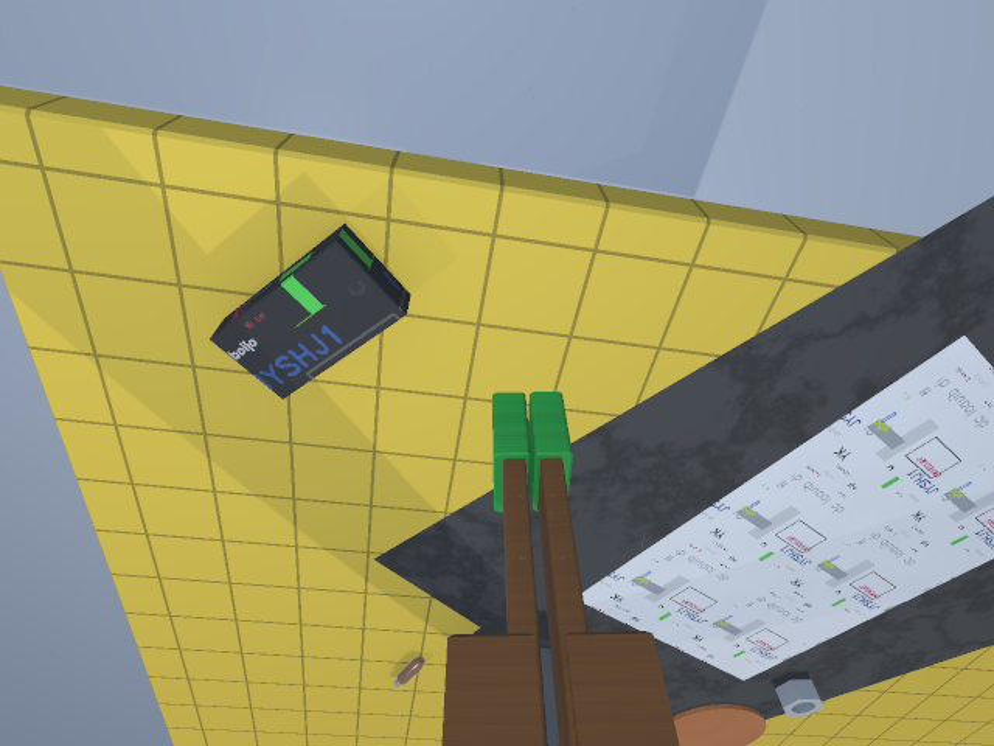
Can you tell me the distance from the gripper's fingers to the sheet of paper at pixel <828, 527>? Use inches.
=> 13.0 in
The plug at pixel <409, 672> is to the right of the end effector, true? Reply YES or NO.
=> NO
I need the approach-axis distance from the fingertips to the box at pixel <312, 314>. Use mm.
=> 105 mm
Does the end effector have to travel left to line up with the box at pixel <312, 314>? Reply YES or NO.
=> YES
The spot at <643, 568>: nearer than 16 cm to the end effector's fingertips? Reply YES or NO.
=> NO
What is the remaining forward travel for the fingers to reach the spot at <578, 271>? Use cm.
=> 12.7 cm
